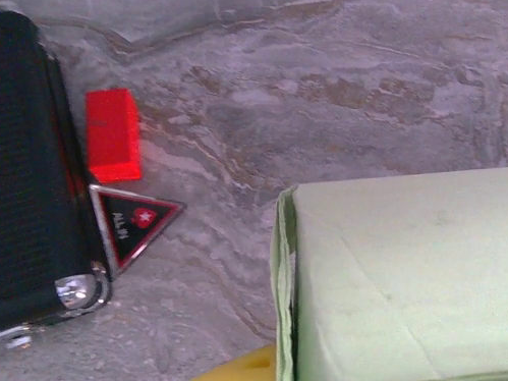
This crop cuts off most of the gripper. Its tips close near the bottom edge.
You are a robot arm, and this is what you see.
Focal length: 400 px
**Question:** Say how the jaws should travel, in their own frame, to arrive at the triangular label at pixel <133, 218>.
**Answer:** 11.6 cm to the left, then 5.1 cm down, then 18.7 cm forward.

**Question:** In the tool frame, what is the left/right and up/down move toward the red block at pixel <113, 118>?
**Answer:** 12.8 cm to the left, then 1.5 cm up.

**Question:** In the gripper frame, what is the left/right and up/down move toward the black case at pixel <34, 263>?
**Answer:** 14.1 cm to the left, then 4.2 cm down.

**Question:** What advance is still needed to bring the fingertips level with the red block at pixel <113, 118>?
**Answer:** Approx. 21.2 cm.

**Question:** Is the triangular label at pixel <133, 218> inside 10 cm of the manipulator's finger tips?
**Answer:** No.

